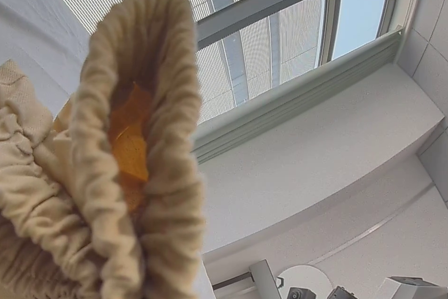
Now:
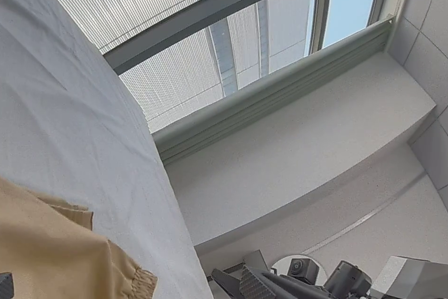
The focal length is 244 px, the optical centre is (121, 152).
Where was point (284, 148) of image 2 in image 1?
[292, 158]
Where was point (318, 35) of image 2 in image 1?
[328, 46]
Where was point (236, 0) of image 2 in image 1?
[249, 14]
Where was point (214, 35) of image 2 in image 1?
[225, 42]
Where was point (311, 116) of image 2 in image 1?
[320, 126]
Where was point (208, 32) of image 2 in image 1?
[219, 44]
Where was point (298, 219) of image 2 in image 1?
[305, 228]
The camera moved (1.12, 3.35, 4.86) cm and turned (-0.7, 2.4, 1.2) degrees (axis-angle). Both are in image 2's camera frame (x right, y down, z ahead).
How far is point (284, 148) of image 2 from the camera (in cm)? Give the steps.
Match in image 1: (292, 158)
Lens distortion: too large to triangulate
Estimated depth ≈ 182.6 cm
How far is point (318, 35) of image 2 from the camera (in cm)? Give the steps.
Match in image 1: (328, 46)
Lens distortion: too large to triangulate
Estimated depth ≈ 161.0 cm
